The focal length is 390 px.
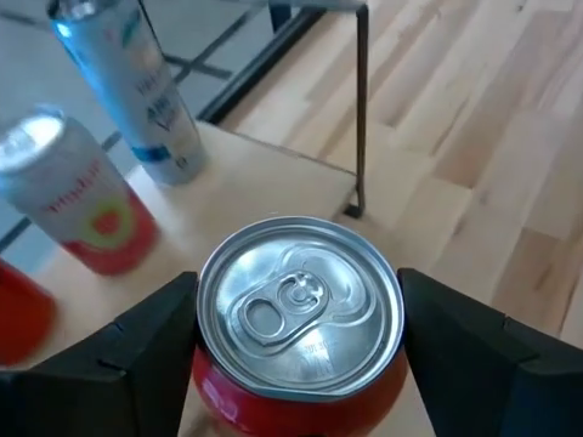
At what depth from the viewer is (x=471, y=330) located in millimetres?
74

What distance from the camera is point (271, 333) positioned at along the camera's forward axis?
96 millimetres

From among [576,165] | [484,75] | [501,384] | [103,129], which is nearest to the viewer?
[501,384]

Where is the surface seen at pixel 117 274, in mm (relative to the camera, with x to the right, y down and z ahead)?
(-137, 44, 298)

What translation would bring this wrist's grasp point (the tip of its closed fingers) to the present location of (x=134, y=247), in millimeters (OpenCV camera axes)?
(-118, 1, 174)

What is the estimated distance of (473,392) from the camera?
0.244ft

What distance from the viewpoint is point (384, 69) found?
18.33 inches

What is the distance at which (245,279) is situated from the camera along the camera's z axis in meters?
0.10

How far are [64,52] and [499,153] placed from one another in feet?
9.84

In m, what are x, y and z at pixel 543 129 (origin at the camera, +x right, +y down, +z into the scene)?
(0.230, -0.082, 0.377)

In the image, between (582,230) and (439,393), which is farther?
(582,230)

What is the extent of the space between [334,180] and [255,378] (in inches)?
9.63

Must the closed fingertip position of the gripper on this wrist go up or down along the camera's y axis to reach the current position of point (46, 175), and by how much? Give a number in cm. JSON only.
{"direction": "up", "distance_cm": 4.5}

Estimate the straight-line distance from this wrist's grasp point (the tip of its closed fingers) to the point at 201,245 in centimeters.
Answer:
20.7

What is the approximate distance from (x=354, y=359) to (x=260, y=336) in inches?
0.88

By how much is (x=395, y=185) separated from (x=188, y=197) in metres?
0.19

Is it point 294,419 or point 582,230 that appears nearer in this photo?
point 294,419

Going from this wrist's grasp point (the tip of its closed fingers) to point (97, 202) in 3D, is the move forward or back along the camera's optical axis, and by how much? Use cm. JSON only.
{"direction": "forward", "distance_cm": 13.2}

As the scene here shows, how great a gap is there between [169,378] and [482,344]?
60 millimetres

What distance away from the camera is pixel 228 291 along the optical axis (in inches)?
4.04

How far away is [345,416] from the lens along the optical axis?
3.59 inches

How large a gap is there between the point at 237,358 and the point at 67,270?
277mm

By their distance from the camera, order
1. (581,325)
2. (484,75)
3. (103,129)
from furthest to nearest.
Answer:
(103,129) → (484,75) → (581,325)

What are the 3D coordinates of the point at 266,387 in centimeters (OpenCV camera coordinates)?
(-0.6, 3.8, 8.7)

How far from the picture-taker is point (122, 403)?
5.8 centimetres

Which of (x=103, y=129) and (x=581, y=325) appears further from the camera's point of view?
(x=103, y=129)

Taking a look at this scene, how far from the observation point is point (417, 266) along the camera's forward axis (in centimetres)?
31.7
